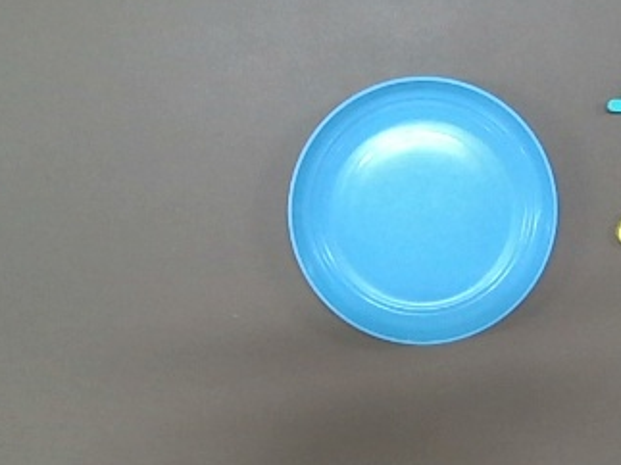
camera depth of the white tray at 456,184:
No white tray in view.
pixel of the blue plate:
423,208
